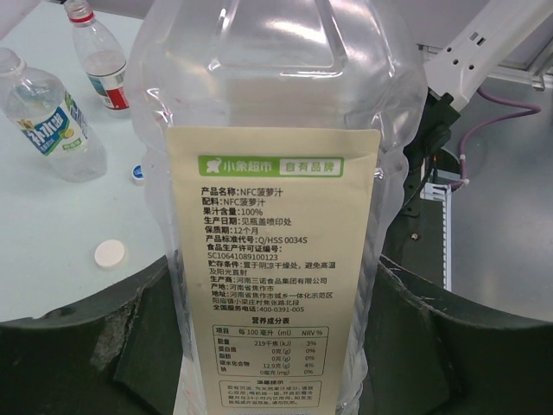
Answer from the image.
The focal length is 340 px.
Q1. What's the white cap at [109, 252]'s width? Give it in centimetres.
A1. Roughly 4.1 cm

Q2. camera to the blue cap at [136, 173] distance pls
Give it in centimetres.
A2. Roughly 50.2 cm

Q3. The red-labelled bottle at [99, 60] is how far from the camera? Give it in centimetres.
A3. Roughly 48.5 cm

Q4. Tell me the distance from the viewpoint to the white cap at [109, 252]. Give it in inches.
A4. Roughly 17.7 in

